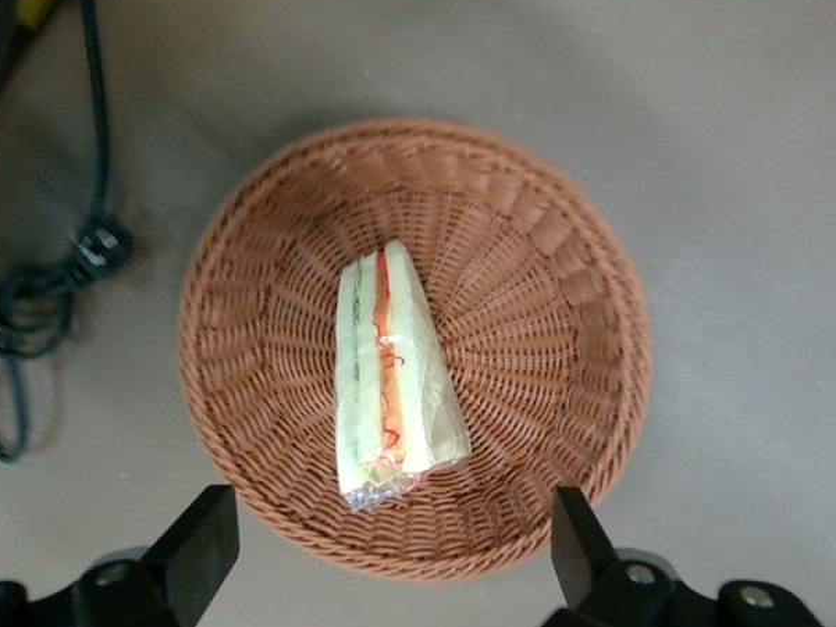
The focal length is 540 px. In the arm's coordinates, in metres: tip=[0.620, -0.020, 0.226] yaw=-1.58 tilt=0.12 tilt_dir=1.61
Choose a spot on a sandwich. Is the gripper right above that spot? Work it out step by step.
Sandwich: pixel (394, 384)
Going straight down, the gripper lands at: (455, 346)
Offset right in the picture ≈ -0.026 m
Offset up in the picture ≈ -0.002 m
Picture right, in the arm's axes = (cos(yaw), sin(yaw)) = (cos(-1.58), sin(-1.58)) = (-0.009, -1.000)
Picture up, in the arm's axes = (-sin(yaw), cos(yaw)) = (1.000, -0.009)
Move = offset right · picture right + offset up · picture up = -0.026 · (-0.009, -1.000) + (-0.002) · (1.000, -0.009) = (-0.002, 0.026) m
New position = tip + move = (0.620, -0.020) + (-0.002, 0.026) = (0.618, 0.006) m
Distance to move = √((-0.002)² + 0.026²) = 0.026 m
Lined up (within 0.02 m)? 0.026 ≥ 0.02, so no
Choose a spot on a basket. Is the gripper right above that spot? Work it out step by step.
Basket: pixel (548, 259)
Going straight down, the gripper lands at: (455, 346)
Offset right in the picture ≈ 0.060 m
Offset up in the picture ≈ 0.059 m
Picture right, in the arm's axes = (cos(yaw), sin(yaw)) = (cos(-1.58), sin(-1.58)) = (-0.009, -1.000)
Picture up, in the arm's axes = (-sin(yaw), cos(yaw)) = (1.000, -0.009)
Move = offset right · picture right + offset up · picture up = 0.060 · (-0.009, -1.000) + 0.059 · (1.000, -0.009) = (0.058, -0.061) m
New position = tip + move = (0.620, -0.020) + (0.058, -0.061) = (0.678, -0.081) m
Distance to move = √(0.058² + (-0.061)²) = 0.084 m
Lined up (within 0.02 m)? 0.084 ≥ 0.02, so no
